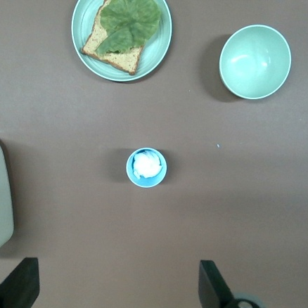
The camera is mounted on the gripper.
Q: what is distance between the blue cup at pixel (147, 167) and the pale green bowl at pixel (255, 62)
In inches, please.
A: 12.1
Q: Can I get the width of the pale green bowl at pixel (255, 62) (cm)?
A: 13.7
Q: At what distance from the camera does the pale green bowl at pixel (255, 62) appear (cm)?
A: 55.0
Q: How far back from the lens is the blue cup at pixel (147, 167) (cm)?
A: 57.9
